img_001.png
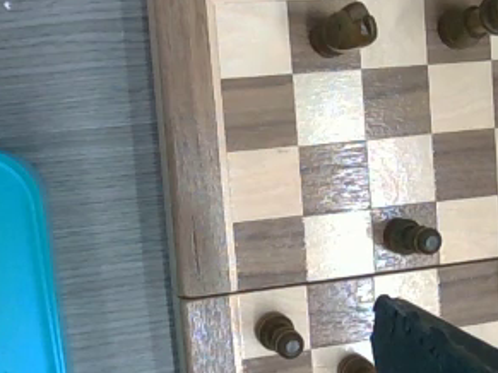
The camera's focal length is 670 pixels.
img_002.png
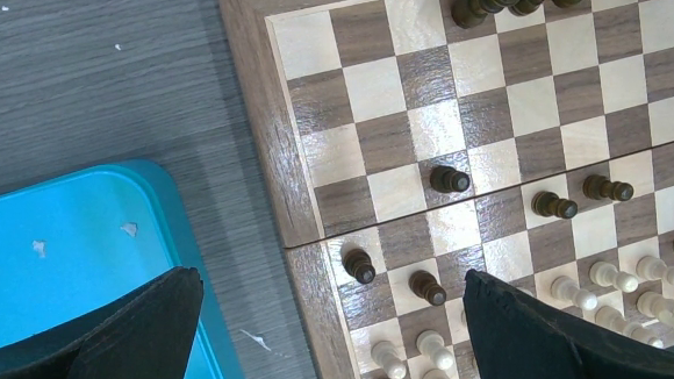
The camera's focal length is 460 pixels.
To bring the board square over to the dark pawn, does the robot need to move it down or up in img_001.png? Down
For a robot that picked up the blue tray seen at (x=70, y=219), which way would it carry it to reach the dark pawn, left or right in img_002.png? Right
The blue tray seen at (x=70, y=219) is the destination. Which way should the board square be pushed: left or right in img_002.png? Left
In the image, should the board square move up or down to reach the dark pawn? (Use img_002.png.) Down
